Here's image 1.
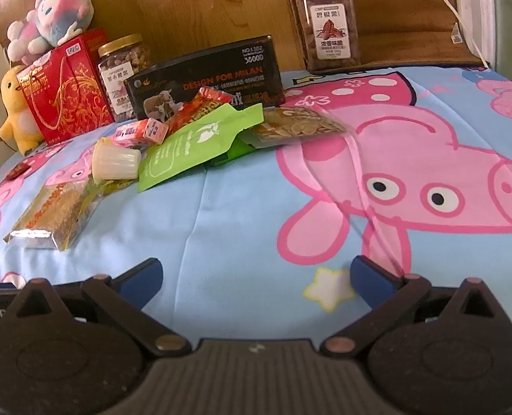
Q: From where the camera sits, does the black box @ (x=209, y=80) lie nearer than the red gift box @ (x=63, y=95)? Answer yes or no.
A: Yes
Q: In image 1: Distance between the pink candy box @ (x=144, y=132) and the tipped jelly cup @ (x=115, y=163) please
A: 2 inches
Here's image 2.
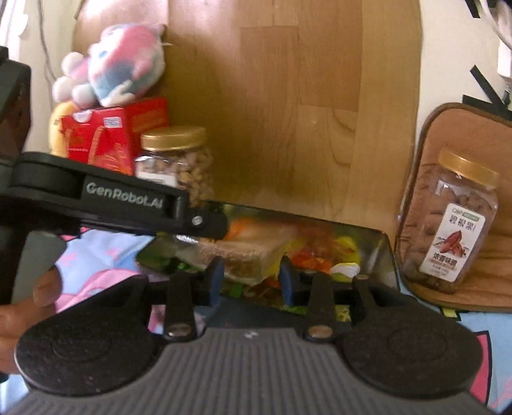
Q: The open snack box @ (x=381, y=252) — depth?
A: 8 inches
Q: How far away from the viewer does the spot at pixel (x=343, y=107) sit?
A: 12 inches
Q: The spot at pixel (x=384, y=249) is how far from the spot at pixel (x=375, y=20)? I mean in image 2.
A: 11 inches
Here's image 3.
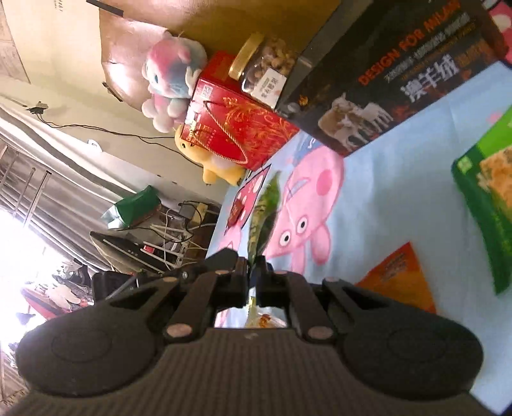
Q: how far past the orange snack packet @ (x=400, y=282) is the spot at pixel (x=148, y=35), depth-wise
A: 12 inches
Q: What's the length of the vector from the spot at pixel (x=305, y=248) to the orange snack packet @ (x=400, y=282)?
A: 5 inches
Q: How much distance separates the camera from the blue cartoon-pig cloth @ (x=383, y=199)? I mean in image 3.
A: 6 inches
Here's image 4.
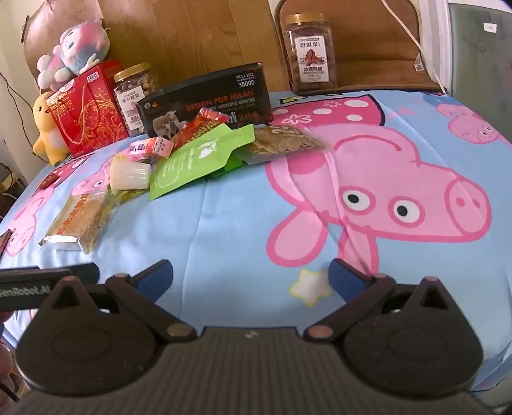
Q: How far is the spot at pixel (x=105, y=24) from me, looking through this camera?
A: 16 inches
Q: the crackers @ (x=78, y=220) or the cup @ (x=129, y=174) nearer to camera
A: The crackers
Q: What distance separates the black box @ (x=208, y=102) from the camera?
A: 13 inches
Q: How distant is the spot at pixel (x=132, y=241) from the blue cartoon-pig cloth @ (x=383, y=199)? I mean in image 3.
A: 36 inches
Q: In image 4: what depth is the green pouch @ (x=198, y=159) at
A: 9 inches
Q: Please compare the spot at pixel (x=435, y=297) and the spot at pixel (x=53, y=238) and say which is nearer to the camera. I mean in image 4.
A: The spot at pixel (x=435, y=297)
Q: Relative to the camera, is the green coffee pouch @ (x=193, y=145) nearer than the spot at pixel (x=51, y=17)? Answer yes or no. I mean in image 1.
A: Yes
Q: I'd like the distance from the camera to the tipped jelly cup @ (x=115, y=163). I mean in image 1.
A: 10 inches
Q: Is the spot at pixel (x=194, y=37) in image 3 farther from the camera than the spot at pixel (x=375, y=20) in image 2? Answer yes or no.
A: Yes
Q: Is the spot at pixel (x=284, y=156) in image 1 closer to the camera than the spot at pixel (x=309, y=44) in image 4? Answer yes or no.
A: Yes
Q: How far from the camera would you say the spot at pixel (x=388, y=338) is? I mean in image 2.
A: 2 inches
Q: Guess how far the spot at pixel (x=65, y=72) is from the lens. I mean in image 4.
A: 15 inches
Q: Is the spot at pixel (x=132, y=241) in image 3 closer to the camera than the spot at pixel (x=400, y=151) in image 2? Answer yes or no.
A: No
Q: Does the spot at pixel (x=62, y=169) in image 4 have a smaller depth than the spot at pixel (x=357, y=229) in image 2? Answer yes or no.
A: No
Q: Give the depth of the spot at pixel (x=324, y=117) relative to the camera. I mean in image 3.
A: 7 inches
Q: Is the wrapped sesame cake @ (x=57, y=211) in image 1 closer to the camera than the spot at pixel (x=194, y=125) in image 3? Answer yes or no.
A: Yes
